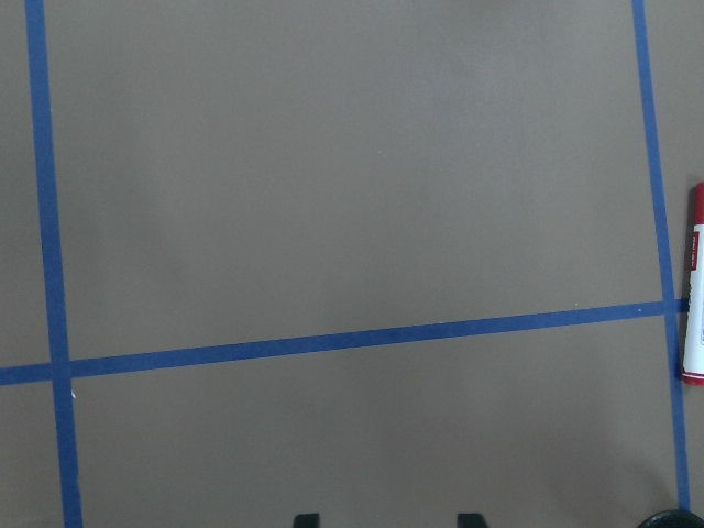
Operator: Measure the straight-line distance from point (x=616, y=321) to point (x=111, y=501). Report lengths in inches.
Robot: 13.6 inches.
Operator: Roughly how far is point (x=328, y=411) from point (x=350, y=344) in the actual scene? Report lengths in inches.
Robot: 1.7 inches.
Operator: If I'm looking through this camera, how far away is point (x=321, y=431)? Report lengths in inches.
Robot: 12.6 inches.
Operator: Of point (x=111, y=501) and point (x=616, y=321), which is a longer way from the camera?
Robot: Point (x=616, y=321).
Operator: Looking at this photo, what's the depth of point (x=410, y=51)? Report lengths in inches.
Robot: 13.2 inches.
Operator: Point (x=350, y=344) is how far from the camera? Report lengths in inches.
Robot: 12.8 inches.
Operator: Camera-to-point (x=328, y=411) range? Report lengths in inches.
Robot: 12.6 inches.
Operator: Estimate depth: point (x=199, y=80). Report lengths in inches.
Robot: 12.3 inches.
